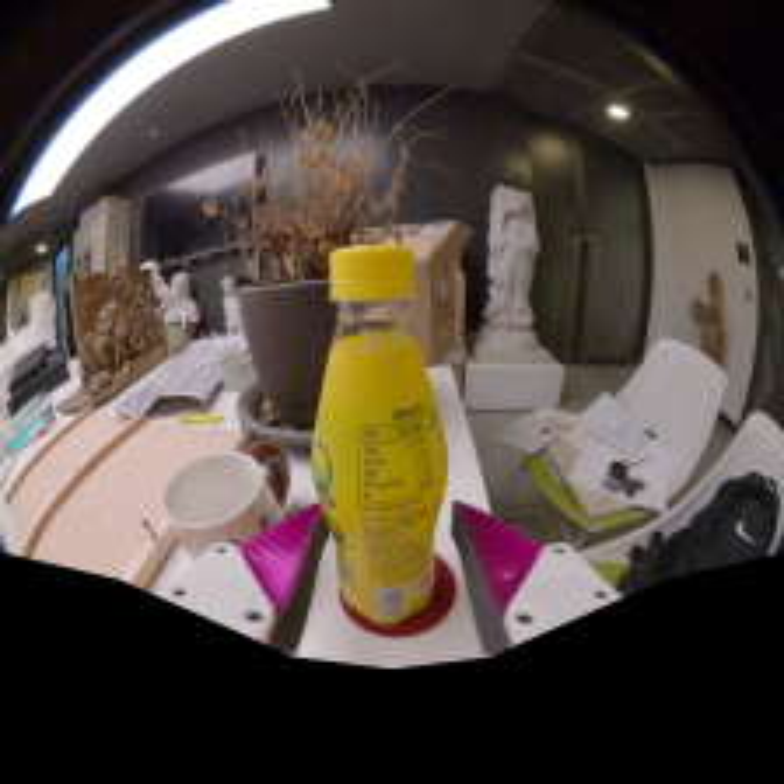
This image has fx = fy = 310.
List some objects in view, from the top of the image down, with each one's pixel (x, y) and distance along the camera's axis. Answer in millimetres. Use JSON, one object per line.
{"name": "white statue", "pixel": [180, 285], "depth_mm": 2169}
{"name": "white statue", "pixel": [229, 295], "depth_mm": 2164}
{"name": "cardboard box", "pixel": [435, 313], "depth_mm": 625}
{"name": "dark gray plant pot", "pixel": [292, 327], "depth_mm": 322}
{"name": "white statue", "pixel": [505, 337], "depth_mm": 1976}
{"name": "gray plant saucer", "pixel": [246, 407], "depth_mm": 426}
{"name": "light wooden board", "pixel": [561, 453], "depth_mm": 768}
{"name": "yellow plastic bottle", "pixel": [379, 460], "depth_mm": 111}
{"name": "white mug", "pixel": [232, 495], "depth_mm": 227}
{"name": "red round coaster", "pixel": [442, 600], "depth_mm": 187}

